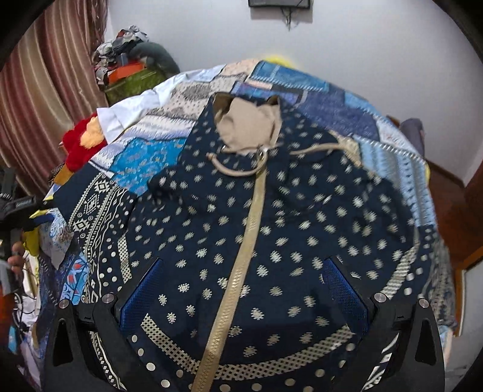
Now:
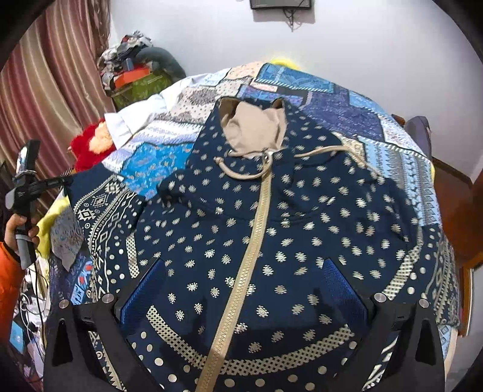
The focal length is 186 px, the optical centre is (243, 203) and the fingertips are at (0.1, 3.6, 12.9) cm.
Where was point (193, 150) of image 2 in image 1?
[185, 145]
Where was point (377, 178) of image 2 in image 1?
[373, 178]
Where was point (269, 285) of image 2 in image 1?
[264, 287]
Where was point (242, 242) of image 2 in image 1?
[235, 241]
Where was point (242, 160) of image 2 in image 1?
[235, 156]
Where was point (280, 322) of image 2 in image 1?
[276, 325]
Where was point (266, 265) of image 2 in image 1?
[260, 265]
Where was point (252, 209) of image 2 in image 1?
[245, 207]
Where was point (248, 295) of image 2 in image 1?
[242, 297]
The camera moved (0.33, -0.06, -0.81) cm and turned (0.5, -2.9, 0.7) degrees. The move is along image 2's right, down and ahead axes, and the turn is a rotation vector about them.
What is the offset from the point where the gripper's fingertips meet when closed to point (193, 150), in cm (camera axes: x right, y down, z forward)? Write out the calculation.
In image 1: (185, 145)
Lens distortion: small
With the camera's turn undone = (185, 145) rotated by (-0.5, 2.9, -0.7) degrees = (195, 148)
Disparity in x = 195 - 193 = 2 px, too small to triangulate
Estimated depth ≈ 31.5 cm
Right of the camera ≈ -9.0 cm
Down from the camera ≈ -9.6 cm
From the fingertips = (right, down, depth) - fingertips = (-9.0, -9.6, 31.5) - (0.1, 3.6, 12.9) = (-9.1, -13.2, 18.6) cm
Between the fingers? no
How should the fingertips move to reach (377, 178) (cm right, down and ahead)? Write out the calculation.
In image 1: (373, 178)
Lens distortion: too large to triangulate
Estimated depth ≈ 19.9 cm
Right of the camera ≈ 17.8 cm
Down from the camera ≈ -3.4 cm
From the fingertips = (right, down, depth) - fingertips = (17.8, -3.4, 19.9) - (0.1, 3.6, 12.9) = (17.7, -7.0, 7.0) cm
Between the fingers? no
